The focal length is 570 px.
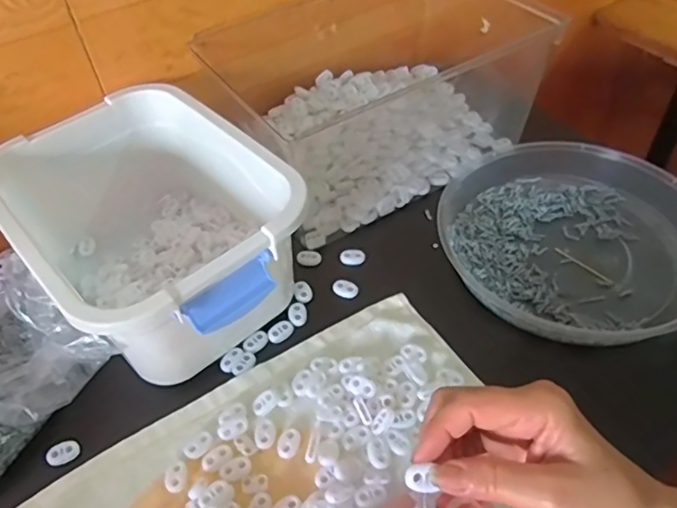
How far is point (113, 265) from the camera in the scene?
0.533 meters

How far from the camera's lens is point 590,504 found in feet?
0.896

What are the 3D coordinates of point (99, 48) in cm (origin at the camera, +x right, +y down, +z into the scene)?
(-21.3, -18.3, 50.7)

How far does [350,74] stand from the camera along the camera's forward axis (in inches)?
25.80

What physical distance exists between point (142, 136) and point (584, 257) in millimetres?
434

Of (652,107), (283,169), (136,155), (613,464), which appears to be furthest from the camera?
(652,107)

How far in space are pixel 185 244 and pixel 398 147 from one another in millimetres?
243

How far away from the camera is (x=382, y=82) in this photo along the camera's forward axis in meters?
0.654

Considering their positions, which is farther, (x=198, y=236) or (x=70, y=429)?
(x=198, y=236)

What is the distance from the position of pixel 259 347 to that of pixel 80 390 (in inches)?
5.53

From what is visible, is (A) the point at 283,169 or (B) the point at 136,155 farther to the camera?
(B) the point at 136,155

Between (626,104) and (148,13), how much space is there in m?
1.229

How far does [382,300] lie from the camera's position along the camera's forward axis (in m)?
0.496

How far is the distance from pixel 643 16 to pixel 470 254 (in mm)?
575

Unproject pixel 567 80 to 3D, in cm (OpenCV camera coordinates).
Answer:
(55.2, -41.8, 138.2)

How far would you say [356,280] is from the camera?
1.696 ft

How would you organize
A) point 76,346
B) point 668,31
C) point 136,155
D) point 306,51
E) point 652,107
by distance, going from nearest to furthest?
point 76,346 < point 136,155 < point 306,51 < point 668,31 < point 652,107

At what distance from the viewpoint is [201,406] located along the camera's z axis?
1.437ft

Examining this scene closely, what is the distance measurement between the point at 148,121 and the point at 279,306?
0.729 feet

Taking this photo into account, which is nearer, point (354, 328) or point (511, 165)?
point (354, 328)

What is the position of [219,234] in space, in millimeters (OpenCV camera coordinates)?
(-109, -18, 521)

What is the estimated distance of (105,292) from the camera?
1.639 feet

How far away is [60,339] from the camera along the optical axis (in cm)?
40.1
